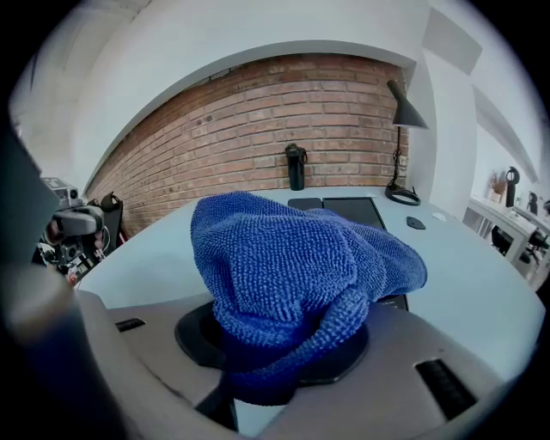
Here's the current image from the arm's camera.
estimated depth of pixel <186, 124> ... 58.2 centimetres.
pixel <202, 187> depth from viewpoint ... 75.3 centimetres.
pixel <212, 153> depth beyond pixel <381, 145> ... 16.4 centimetres.
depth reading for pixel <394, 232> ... 24.1 centimetres.
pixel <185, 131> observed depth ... 60.2 centimetres.
